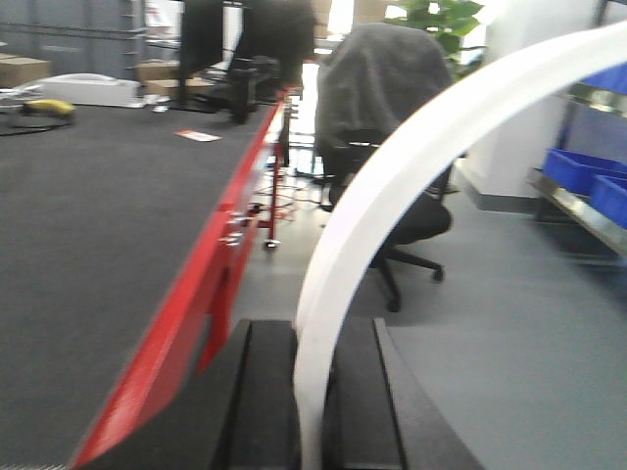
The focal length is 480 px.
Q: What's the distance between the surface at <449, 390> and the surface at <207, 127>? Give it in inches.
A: 44.8 inches
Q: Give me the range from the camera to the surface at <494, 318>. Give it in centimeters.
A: 196.1 centimeters
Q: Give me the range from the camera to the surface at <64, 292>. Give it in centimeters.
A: 63.8 centimeters
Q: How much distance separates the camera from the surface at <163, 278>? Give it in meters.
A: 0.694 meters
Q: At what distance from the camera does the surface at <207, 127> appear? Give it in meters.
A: 1.533 meters
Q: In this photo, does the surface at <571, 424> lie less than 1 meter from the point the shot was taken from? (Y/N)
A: N
